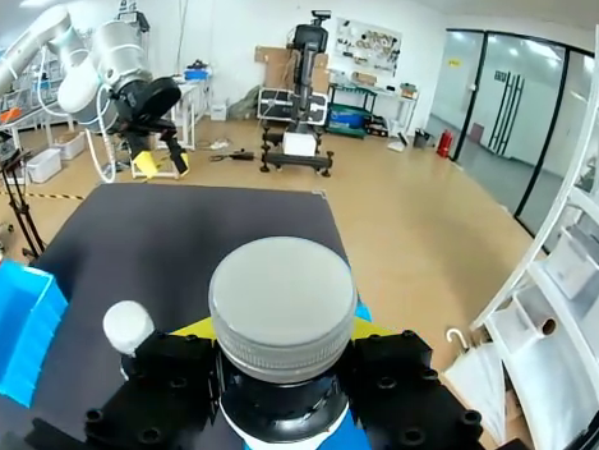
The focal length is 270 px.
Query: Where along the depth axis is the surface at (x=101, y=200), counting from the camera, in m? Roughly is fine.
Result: ~0.6 meters.
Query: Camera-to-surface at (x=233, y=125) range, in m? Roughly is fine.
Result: ~3.5 meters.
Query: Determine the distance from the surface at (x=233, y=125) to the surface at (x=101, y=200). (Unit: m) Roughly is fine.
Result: ~3.2 meters.
